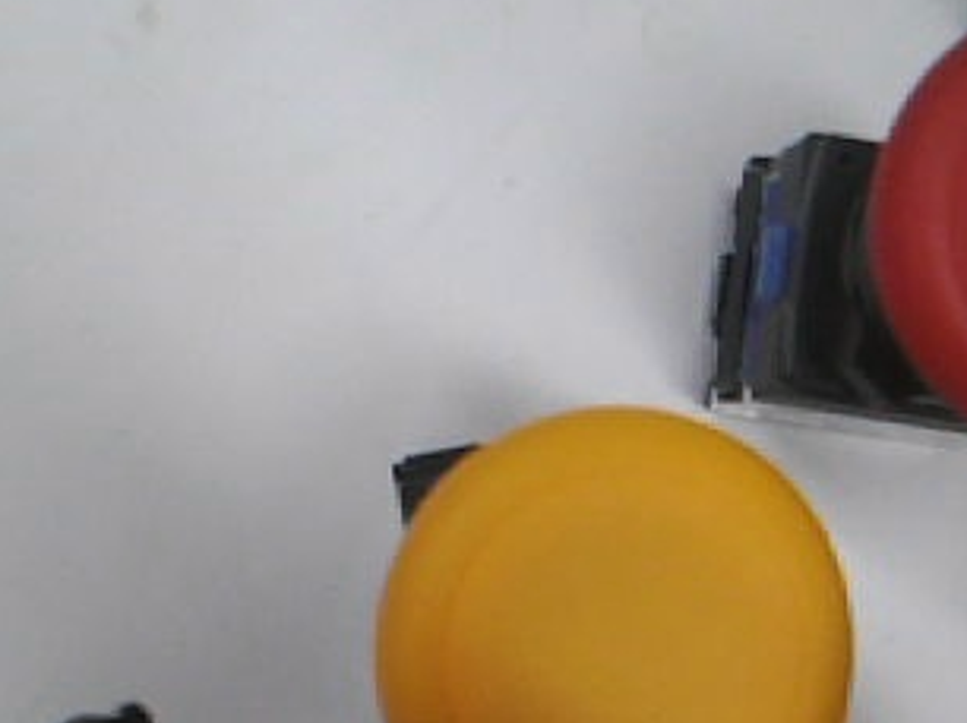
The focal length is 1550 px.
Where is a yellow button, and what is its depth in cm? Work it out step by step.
Pixel: (614, 610)
Edges: (380, 650), (848, 650)
Apparent span = 848 - 380 = 468 px
Physical span ≈ 3.7 cm
Depth = focal length × physical span / apparent span = 1550 × 3.7 / 468 = 12.3 cm
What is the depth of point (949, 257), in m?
0.125
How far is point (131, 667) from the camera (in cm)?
18.8
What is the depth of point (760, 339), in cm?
17.5
